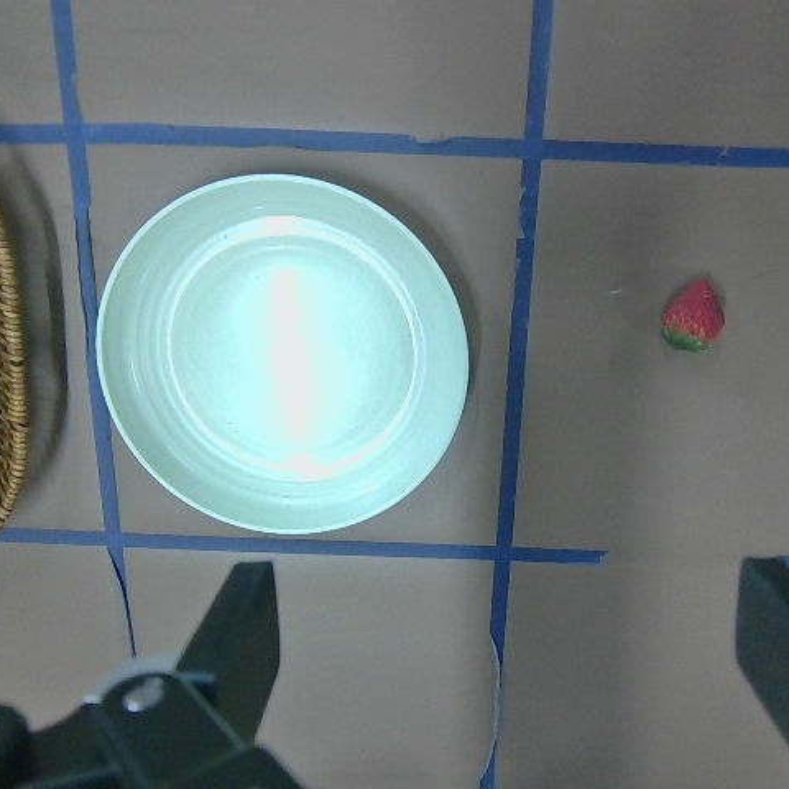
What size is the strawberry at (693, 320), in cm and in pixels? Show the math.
Actual size ≈ 3.4 cm
Edges: (670, 344), (716, 298)
Size in pixels = √((716 - 670)² + (344 - 298)²) = 65 px
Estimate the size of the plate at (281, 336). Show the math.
Actual size ≈ 19.6 cm
Edges: (99, 354), (467, 354)
Size in pixels = 467 - 99 = 368 px
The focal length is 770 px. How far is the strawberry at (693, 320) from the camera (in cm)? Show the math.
Depth = focal length · actual size / size in pixels = 770 · 3.4 / 65 = 40.3 cm
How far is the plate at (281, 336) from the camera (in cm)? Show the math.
Depth = focal length · actual size / size in pixels = 770 · 19.6 / 368 = 41.0 cm
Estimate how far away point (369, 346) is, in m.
0.422
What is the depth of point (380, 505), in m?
0.435
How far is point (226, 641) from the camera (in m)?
0.114
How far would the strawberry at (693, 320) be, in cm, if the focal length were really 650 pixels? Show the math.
Depth = focal length · actual size / size in pixels = 650 · 3.4 / 65 = 34.0 cm
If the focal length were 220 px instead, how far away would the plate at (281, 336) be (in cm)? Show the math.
Depth = focal length · actual size / size in pixels = 220 · 19.6 / 368 = 11.7 cm
